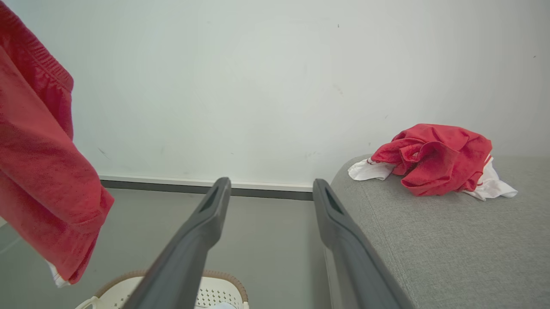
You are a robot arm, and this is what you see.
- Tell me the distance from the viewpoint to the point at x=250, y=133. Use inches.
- 28.7 inches
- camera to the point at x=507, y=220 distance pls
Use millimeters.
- 249 millimeters
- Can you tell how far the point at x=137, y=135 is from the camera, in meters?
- 0.780 meters
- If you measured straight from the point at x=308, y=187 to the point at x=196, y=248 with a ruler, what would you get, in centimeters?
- 75.1 centimeters
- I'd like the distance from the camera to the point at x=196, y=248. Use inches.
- 2.9 inches
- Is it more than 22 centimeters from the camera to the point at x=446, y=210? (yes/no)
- yes
